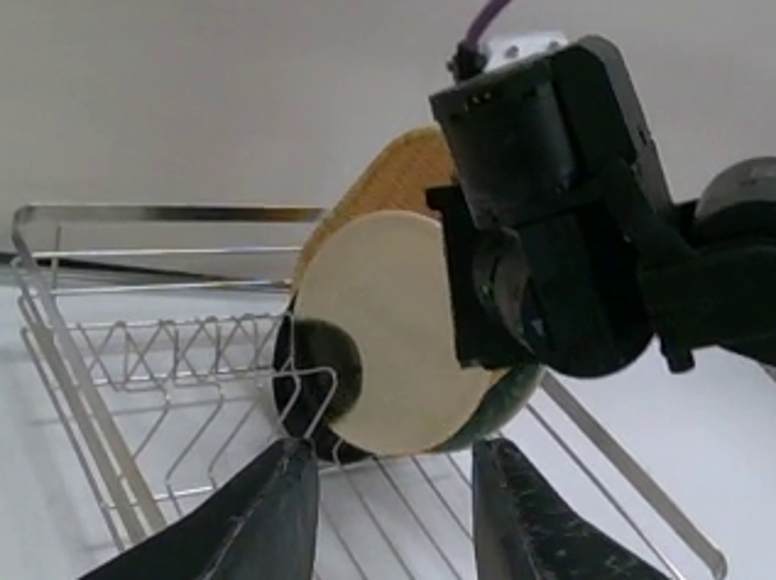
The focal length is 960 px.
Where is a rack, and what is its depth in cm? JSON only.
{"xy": [152, 304], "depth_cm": 75.8}
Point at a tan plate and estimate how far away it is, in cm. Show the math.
Position in the image: (375, 280)
Edge pixels: (328, 239), (459, 440)
Span in the image = sqrt((459 - 328)^2 + (440 - 239)^2) = 240 px
Actual span: about 15.6 cm
Depth = focal length * actual span / span in the image = 960 * 15.6 / 240 = 62.4 cm
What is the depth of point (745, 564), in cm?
74.8
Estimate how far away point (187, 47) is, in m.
0.703
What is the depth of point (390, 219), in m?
0.598
